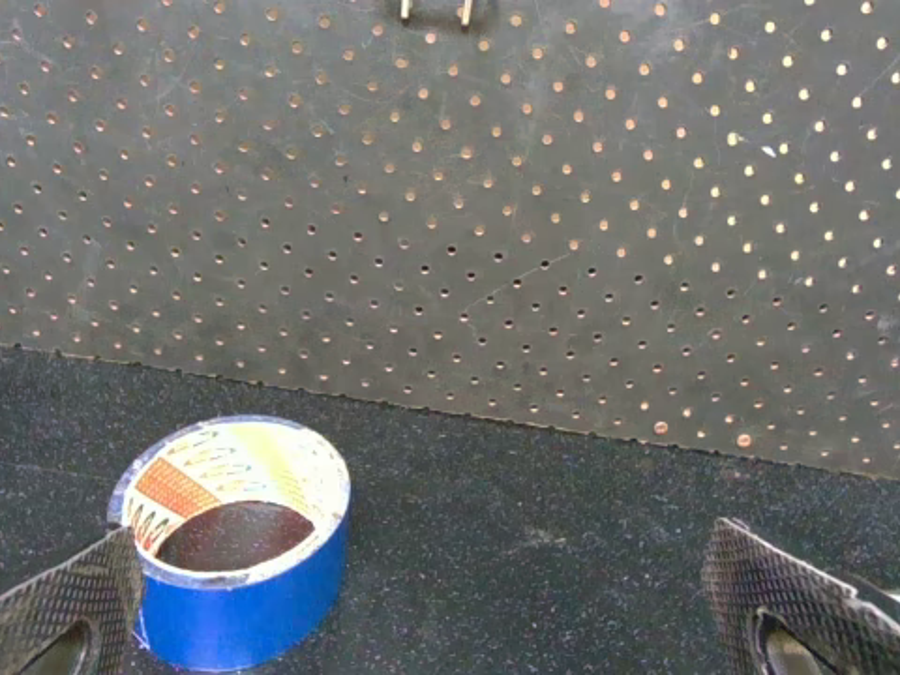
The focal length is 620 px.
<question>Lateral offset, tool tip to the tape roll at (231, 540)?
1. right 0.09 m
2. left 0.09 m</question>
<answer>2</answer>
<question>How far past the fingertips, in the pointing direction, is the tape roll at (231, 540)?
1. 0.02 m
2. 0.03 m
3. 0.06 m
4. 0.13 m</question>
<answer>4</answer>
<question>How far is the tape roll at (231, 540) displaced vertically from the end effector's aim, in the end effector frame?
1. up 0.14 m
2. down 0.14 m</question>
<answer>2</answer>
